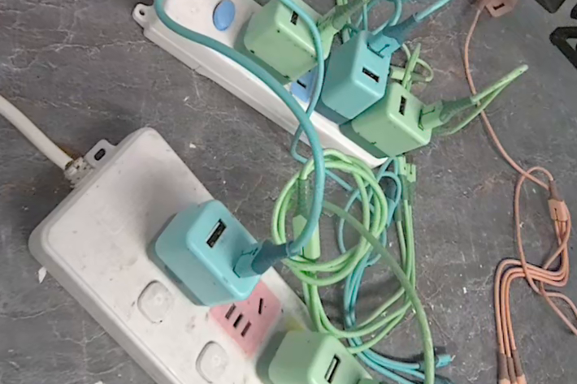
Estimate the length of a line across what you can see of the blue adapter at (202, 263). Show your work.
Real size ≈ 4.0 cm
Edges: (180, 285), (243, 226)
Size in the image = √((243 − 180)² + (285 − 226)²) = 86 px
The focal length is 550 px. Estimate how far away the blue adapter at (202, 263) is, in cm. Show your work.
Distance = focal length × real size ÷ size in the image = 550 × 4.0 ÷ 86 = 25.6 cm
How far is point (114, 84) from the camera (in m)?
0.314
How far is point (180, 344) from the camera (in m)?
0.264
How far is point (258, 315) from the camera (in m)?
0.295
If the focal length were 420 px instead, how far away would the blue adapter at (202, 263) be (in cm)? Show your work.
Distance = focal length × real size ÷ size in the image = 420 × 4.0 ÷ 86 = 19.5 cm
